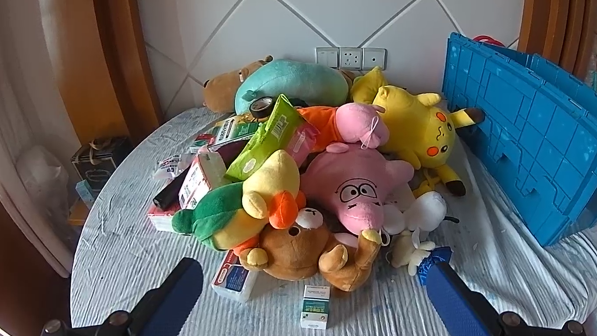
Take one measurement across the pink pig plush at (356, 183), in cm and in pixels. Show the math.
Physical span ≈ 13.9 cm
Edge pixels: (315, 158), (384, 200)
Span in pixels = sqrt((384 - 315)^2 + (200 - 158)^2) = 81 px
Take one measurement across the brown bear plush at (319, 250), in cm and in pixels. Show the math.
Physical span ≈ 16.5 cm
Edge pixels: (261, 233), (371, 266)
Span in pixels = sqrt((371 - 261)^2 + (266 - 233)^2) = 115 px
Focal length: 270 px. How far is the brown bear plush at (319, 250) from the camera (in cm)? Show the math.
Depth = focal length * physical span / span in pixels = 270 * 16.5 / 115 = 38.7 cm
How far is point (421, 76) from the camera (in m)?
0.942
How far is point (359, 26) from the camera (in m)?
0.820
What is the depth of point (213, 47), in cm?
83.2
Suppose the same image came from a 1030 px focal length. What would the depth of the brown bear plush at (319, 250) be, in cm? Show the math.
Depth = focal length * physical span / span in pixels = 1030 * 16.5 / 115 = 147.8 cm
